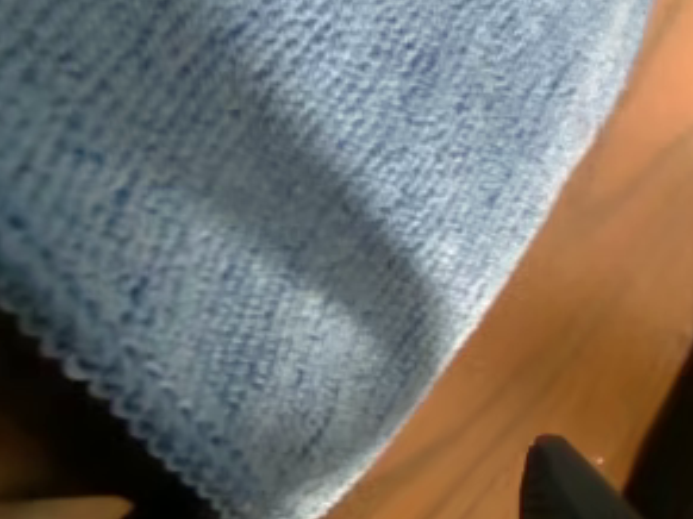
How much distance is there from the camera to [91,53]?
6.0cm

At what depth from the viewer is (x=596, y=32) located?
13.2 cm

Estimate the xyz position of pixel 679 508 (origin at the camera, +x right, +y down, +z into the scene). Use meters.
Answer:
(0.129, 0.096, 0.299)

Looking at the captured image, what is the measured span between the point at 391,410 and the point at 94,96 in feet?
0.208

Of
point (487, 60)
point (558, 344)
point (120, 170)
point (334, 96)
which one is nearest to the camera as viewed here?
point (120, 170)

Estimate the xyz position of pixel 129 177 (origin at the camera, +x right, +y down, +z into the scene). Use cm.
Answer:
(-1.8, -0.7, 6.5)

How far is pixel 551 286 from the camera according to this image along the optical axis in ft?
0.571

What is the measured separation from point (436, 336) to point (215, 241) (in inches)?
1.79

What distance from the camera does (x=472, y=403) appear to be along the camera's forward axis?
0.157 m

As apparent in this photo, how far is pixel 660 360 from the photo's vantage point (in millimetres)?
290

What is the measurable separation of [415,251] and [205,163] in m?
0.038

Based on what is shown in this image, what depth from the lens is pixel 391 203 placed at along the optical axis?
0.314 ft

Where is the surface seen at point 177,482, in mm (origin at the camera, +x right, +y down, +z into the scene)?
(-19, 25, 90)

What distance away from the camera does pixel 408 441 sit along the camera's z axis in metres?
0.138

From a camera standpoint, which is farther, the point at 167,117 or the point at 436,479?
the point at 436,479

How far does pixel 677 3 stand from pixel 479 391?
4.64 inches

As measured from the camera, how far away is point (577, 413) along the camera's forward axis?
21.9cm

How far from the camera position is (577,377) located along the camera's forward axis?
0.689 feet

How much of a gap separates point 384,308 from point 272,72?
0.036 metres

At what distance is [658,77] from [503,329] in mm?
90

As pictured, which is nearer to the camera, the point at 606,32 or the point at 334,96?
the point at 334,96

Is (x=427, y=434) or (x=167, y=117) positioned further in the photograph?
(x=427, y=434)

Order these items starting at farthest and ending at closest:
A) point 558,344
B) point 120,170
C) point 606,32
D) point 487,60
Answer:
point 558,344 → point 606,32 → point 487,60 → point 120,170
